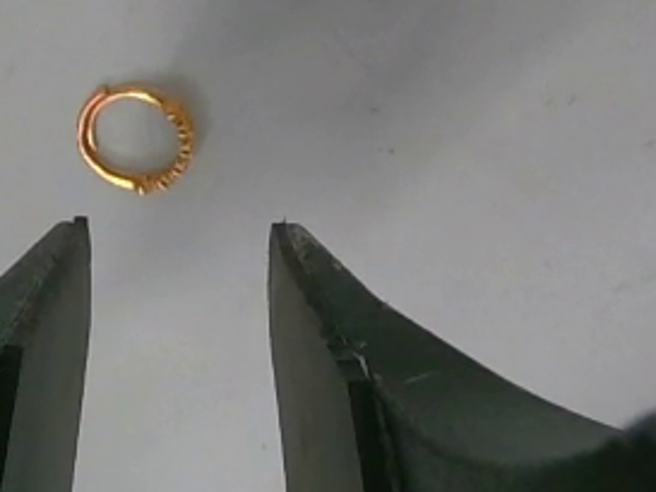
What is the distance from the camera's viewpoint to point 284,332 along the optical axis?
128 millimetres

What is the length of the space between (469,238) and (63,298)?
0.308 ft

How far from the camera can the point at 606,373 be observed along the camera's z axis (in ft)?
0.681

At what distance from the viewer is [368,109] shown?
0.561 feet

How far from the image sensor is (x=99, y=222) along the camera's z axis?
18.1cm

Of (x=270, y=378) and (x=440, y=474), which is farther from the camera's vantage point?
(x=270, y=378)

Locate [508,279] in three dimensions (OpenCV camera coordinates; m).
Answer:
(0.035, 0.006, 0.193)

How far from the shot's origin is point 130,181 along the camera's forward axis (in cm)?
17.5

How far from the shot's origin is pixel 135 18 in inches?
6.25

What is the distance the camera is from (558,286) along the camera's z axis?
195 mm

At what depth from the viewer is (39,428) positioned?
97 millimetres

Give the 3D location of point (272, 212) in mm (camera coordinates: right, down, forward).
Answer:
(-11, -7, 182)

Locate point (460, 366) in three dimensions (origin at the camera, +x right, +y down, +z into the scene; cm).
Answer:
(1.2, 1.1, 9.4)

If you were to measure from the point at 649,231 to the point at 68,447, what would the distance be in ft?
0.391

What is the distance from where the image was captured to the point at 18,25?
0.518ft

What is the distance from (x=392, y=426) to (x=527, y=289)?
0.124m

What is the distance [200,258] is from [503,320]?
6.2 cm
